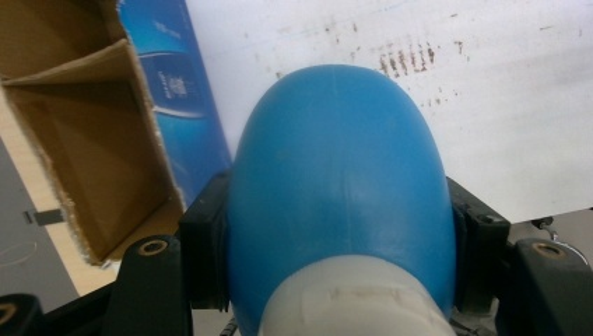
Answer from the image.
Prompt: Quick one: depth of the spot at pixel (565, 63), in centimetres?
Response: Approximately 35.5 cm.

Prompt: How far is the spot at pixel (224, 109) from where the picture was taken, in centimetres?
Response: Roughly 37.4 cm from the viewpoint.

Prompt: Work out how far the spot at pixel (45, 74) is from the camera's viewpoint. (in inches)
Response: The depth is 8.2 in.

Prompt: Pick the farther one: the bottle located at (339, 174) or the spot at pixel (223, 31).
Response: The spot at pixel (223, 31) is deeper.

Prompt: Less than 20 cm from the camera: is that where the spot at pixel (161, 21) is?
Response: nope

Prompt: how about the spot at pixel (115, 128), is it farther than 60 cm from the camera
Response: nope

